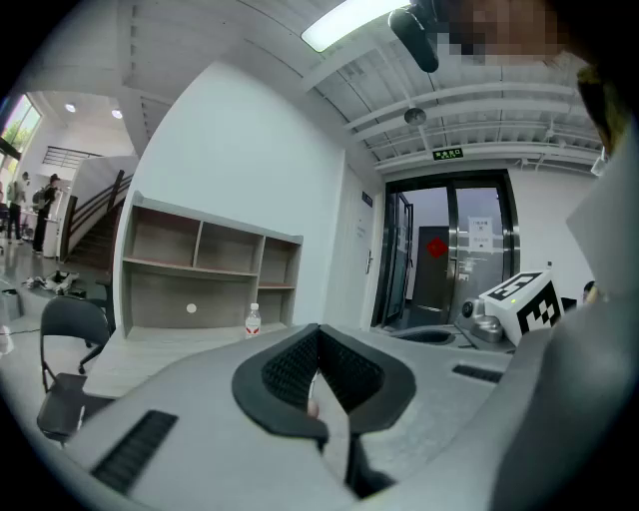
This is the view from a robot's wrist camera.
Going straight from the surface at x=448, y=189 to the surface at x=230, y=184 covers 275 cm.
In terms of distance to the camera, between the surface at x=223, y=129 and the surface at x=382, y=247 the larger belongs to the surface at x=382, y=247.
The surface at x=448, y=189 appears at a camera distance of 175 cm.
In camera coordinates, the surface at x=255, y=309 has a depth of 58 cm.
Measured point to point, the surface at x=340, y=141 and the surface at x=223, y=129 are 123 cm apart.
From the viewpoint of this photo, the surface at x=230, y=184 is 71 cm away.
